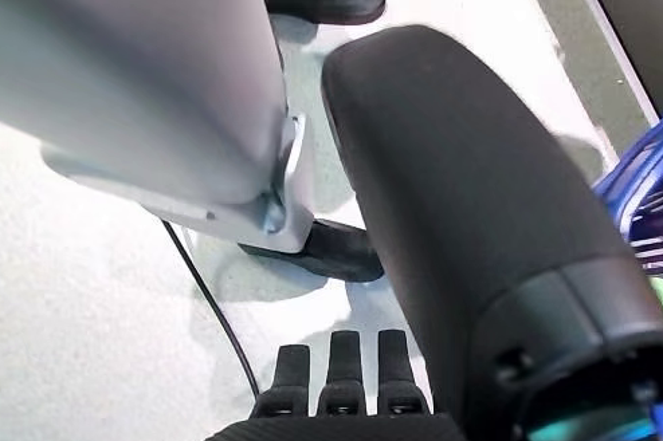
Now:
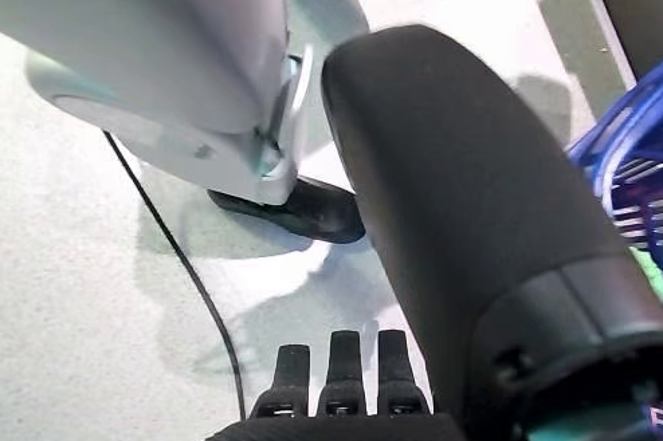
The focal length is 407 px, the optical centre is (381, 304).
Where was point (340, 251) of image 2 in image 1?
[362, 290]
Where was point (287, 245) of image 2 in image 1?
[310, 286]
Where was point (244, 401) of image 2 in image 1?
out of view
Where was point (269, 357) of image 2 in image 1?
hidden
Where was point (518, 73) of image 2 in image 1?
hidden
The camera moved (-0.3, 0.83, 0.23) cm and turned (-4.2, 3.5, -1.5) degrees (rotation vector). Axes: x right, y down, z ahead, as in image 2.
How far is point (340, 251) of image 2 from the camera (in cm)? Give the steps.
In image 1: (362, 290)
Lens distortion: small
Without the rotation = (362, 290) rotated by (4.2, -3.5, 1.5) degrees = (338, 259)
Shift in y = 259 − 251 = 8 px, too small to triangulate
Estimated depth ≈ 39.8 cm
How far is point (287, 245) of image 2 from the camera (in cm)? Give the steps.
In image 1: (310, 286)
Lens distortion: small
Without the rotation = (310, 286) rotated by (4.2, -3.5, 1.5) degrees = (284, 253)
Shift in y = 253 − 245 = 8 px, too small to triangulate
Estimated depth ≈ 39.1 cm
